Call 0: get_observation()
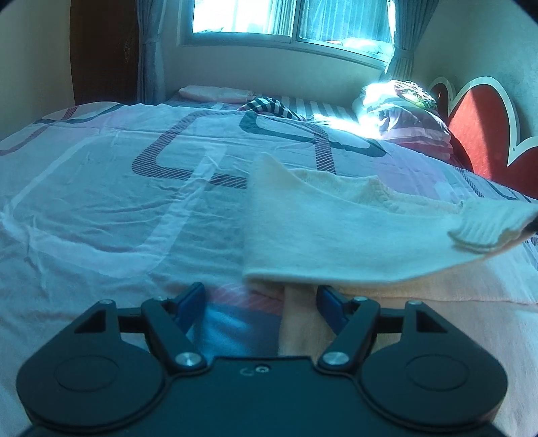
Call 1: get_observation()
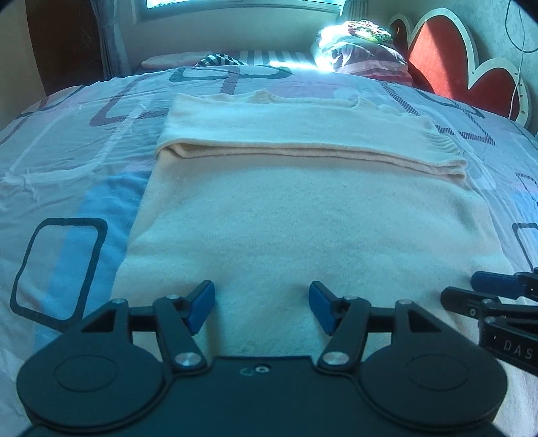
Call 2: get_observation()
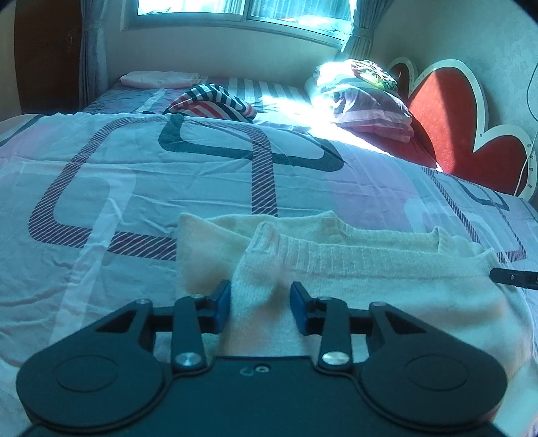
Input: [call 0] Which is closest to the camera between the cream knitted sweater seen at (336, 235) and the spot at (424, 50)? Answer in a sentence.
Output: Pretty sure it's the cream knitted sweater seen at (336, 235).
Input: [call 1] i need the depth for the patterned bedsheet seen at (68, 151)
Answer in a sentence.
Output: It's about 27.6 cm away.
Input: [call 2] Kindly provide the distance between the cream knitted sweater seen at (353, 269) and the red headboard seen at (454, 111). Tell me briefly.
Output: Best guess: 138.8 cm.
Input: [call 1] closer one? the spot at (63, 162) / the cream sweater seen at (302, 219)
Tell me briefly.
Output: The cream sweater seen at (302, 219).
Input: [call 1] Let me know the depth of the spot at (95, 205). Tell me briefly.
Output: Estimated at 20.6 cm.
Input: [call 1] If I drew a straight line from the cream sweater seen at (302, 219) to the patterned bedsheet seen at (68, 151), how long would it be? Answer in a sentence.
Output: I get 34.9 cm.
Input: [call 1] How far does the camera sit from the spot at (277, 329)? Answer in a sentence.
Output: That's 14.2 cm.
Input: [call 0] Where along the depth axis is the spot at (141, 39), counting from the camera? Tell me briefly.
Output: Looks like 132.9 cm.
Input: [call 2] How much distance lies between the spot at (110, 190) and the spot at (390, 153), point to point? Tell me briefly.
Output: Straight line: 120.5 cm.
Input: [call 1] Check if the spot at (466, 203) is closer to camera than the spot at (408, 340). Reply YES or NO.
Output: NO
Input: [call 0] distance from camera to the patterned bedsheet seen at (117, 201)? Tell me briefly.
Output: Estimated at 22.0 cm.
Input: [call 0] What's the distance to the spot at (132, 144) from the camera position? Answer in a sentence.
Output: It's roughly 31.5 cm from the lens.
